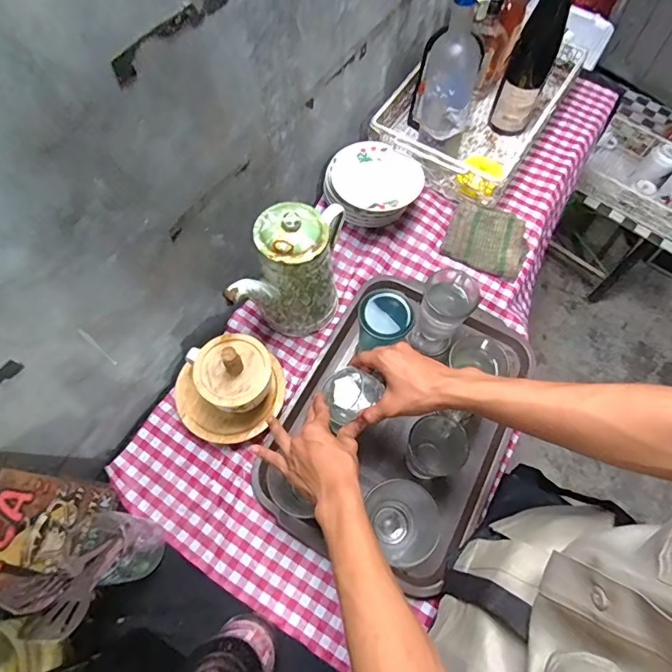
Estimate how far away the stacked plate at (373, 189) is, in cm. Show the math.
Edges: (322, 184), (424, 184)
True size ~ 17.1 cm
Apparent size = 424 - 322 = 102 px
Focal length ~ 460 px
Depth = focal length * true size / apparent size = 460 * 17.1 / 102 = 77.1 cm
